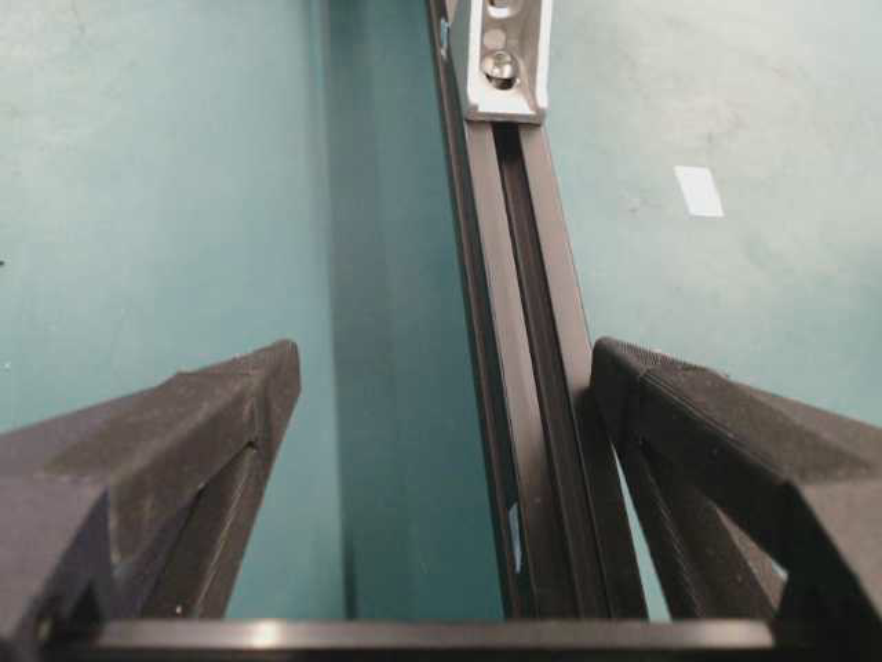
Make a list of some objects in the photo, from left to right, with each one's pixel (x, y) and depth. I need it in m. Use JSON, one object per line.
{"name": "silver metal bracket", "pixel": [499, 50], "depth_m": 0.204}
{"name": "dark aluminum extrusion bar", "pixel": [564, 544], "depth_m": 0.144}
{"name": "white paper piece", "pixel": [699, 188], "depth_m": 0.251}

